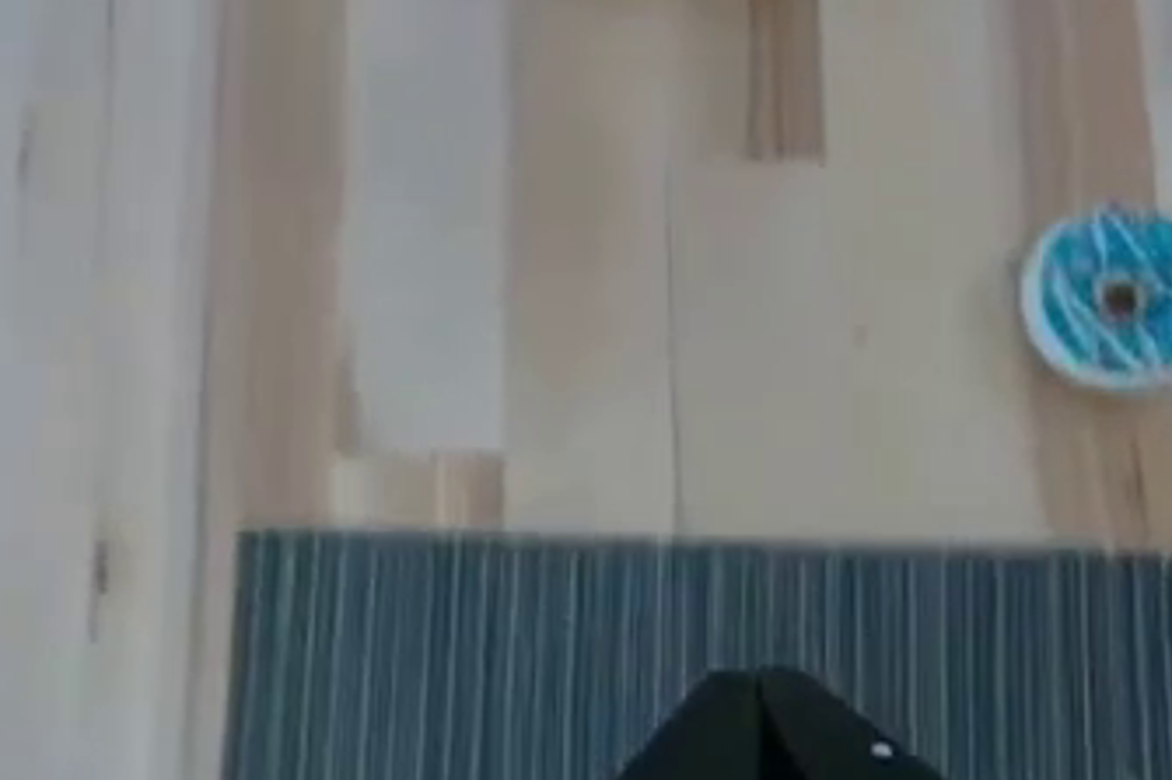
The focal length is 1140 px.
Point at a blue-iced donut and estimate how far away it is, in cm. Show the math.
Pixel: (1121, 292)
Endpoints: (1117, 208), (1117, 390)
Span in the image = 390 - 208 = 182 px
True span: about 4.7 cm
Depth = focal length * true span / span in the image = 1140 * 4.7 / 182 = 29.4 cm
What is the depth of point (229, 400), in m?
0.293
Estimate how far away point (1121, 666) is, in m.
0.284
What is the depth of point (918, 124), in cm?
30.9
